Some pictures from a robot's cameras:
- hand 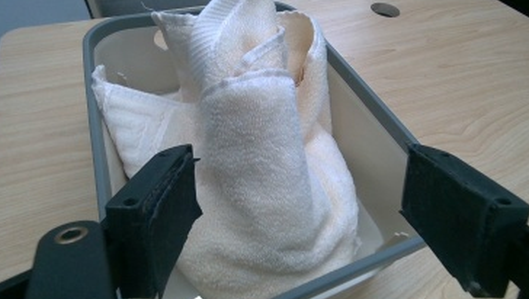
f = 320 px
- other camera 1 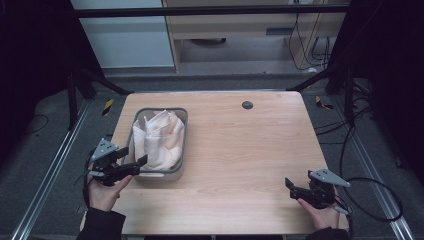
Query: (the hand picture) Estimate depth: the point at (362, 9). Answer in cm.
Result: 51.4 cm
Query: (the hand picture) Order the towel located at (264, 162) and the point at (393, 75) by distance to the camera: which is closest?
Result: The towel located at (264, 162)
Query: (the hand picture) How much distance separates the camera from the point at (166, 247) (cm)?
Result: 7.8 cm
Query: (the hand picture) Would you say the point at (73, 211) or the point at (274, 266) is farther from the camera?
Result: The point at (73, 211)
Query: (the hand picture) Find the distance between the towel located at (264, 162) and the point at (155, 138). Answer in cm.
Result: 8.7 cm
